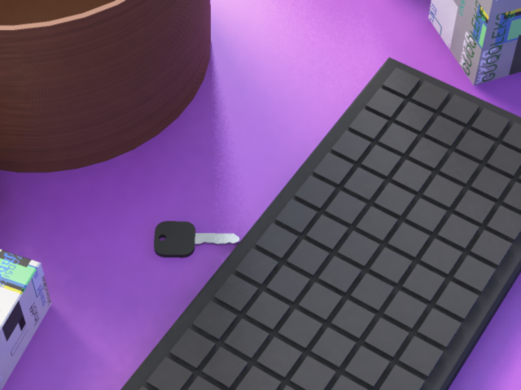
Question: What distance is pixel (183, 242) from the camera at? A rough figure will do.
Answer: about 0.62 metres

Question: What distance is pixel (58, 170) from the camera at? A rough figure will do.
Answer: about 0.65 metres

Question: What distance is the key located at (186, 239) from the camera at? A rough figure will do.
Answer: about 0.62 metres

Question: What distance is pixel (251, 73) from the camera at? A rough figure will do.
Answer: about 0.70 metres

